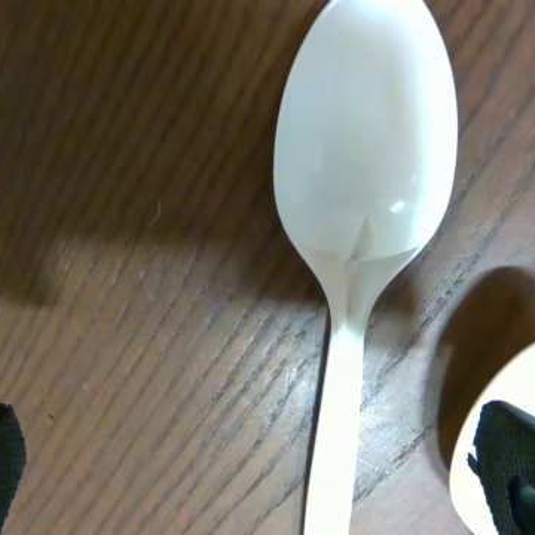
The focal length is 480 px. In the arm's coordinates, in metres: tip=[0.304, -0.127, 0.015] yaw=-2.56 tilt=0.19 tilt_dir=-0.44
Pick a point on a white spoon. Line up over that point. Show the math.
White spoon: pixel (367, 124)
Going straight down, the gripper lands at: (250, 372)
Offset right in the image ~ 0.024 m
Offset up in the image ~ 0.061 m
Image right, in the arm's axes = (cos(yaw), sin(yaw)) = (cos(-2.56), sin(-2.56)) = (-0.836, -0.549)
Image up, in the arm's axes = (-sin(yaw), cos(yaw)) = (0.549, -0.836)
Move = offset right * image right + offset up * image up = 0.024 * (-0.836, -0.549) + 0.061 * (0.549, -0.836) = (0.013, -0.064) m
New position = tip + move = (0.304, -0.127) + (0.013, -0.064) = (0.317, -0.191) m
Distance to move = sqrt(0.013**2 + (-0.064)**2) = 0.065 m
Lined up to begin with (within 0.02 m)? 0.065 >= 0.02, so no
